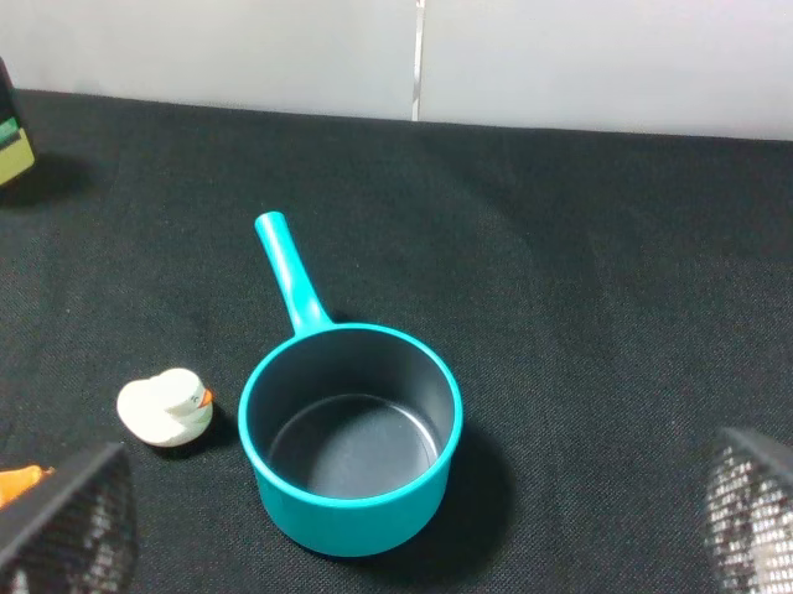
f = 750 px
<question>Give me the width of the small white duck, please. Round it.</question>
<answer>About 0.05 m.</answer>
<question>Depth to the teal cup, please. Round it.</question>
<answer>About 0.44 m.</answer>
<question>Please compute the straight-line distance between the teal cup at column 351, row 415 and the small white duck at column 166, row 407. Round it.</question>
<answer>About 0.10 m.</answer>
